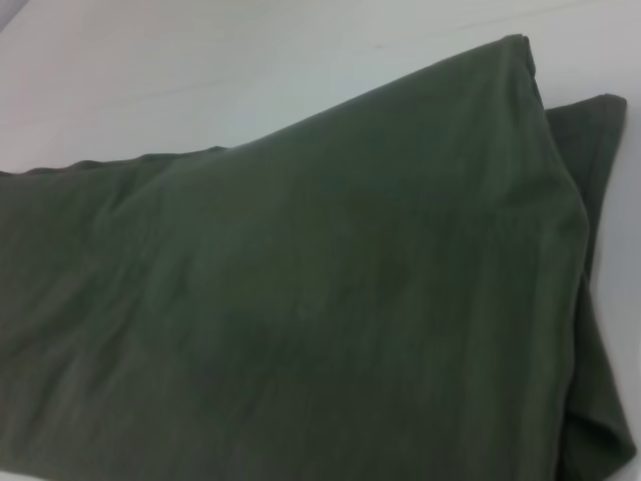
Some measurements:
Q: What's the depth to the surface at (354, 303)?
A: Approximately 28 centimetres.
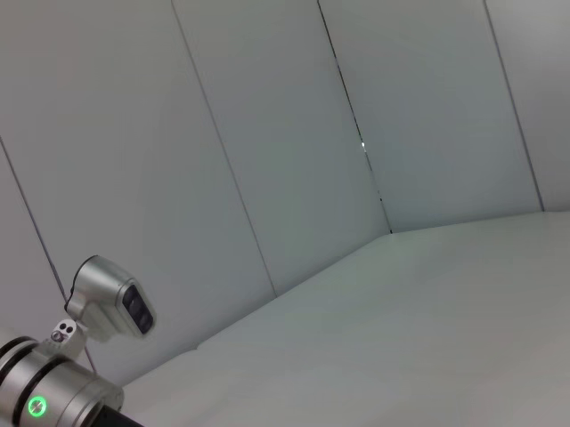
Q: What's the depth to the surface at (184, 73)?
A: Approximately 104 centimetres.
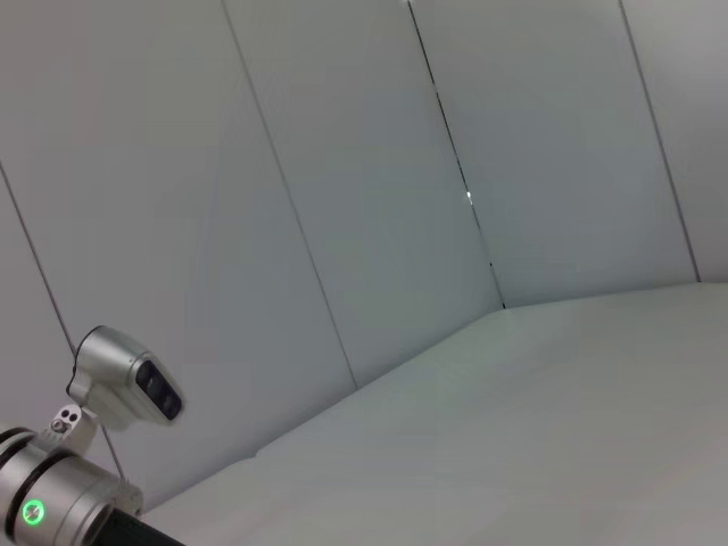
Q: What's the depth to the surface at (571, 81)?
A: Approximately 107 centimetres.
